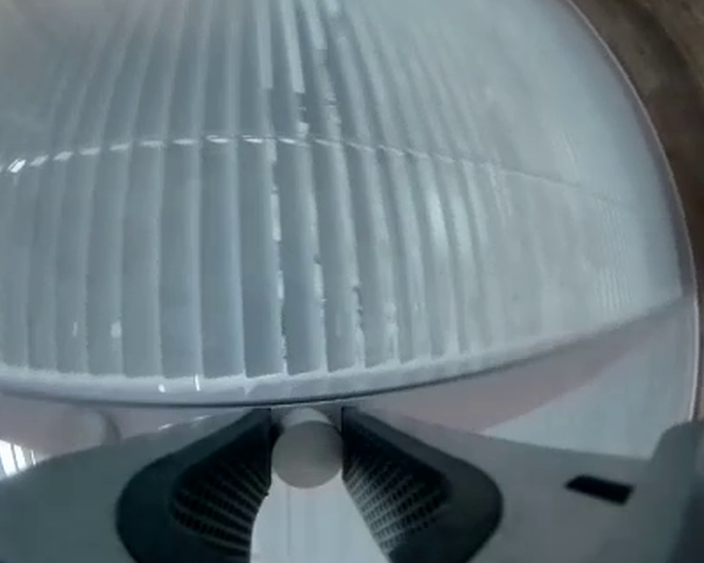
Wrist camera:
Prompt: What is the depth value of the wand seen at (x=305, y=460)? Round it.
Response: roughly 4 in

Prompt: How far away from the viewer does the spot at (x=375, y=252) sit? Round it.
Response: roughly 7 in

Prompt: What's the depth to the spot at (x=141, y=236)? Round it.
Response: roughly 5 in

